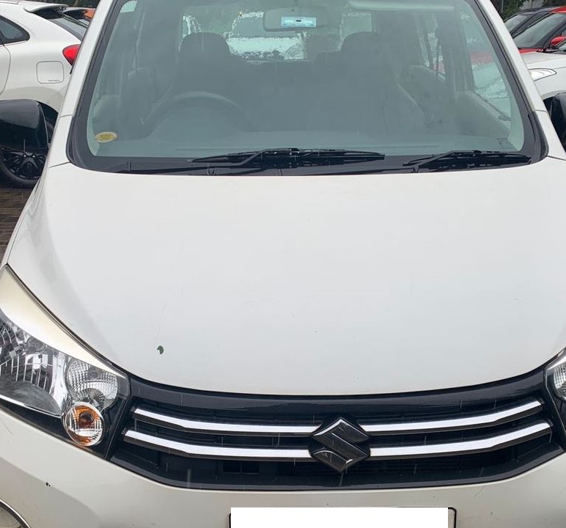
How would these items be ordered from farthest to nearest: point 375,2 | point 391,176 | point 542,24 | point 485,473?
1. point 542,24
2. point 375,2
3. point 391,176
4. point 485,473

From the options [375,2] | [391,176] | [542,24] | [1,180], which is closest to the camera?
[391,176]

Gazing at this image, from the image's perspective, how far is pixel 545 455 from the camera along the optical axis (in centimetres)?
197

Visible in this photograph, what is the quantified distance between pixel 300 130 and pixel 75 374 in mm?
1321

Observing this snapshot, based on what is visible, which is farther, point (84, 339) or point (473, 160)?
point (473, 160)

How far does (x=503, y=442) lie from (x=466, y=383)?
0.14 m

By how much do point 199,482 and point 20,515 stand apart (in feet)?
1.33

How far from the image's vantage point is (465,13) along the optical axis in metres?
3.48

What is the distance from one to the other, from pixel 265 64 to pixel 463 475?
1834mm

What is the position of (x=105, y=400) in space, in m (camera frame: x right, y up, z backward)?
(-0.38, -0.29, -2.02)

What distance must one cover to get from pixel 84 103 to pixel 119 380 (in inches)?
55.6

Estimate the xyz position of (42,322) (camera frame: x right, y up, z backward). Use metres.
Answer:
(-0.55, -0.14, -2.19)

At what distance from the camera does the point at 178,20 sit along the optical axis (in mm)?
3407

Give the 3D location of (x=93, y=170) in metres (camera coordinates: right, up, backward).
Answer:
(-0.57, 0.28, -2.88)

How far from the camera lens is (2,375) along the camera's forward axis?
215cm

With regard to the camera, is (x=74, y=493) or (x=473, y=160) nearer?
(x=74, y=493)

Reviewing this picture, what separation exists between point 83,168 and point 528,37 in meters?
10.9

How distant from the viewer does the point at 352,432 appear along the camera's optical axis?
6.25 ft

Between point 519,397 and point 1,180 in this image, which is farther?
point 1,180

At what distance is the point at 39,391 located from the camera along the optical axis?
208 centimetres

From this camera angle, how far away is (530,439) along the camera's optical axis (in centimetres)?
196

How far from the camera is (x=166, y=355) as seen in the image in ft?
6.68

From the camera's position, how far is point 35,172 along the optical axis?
8.40m
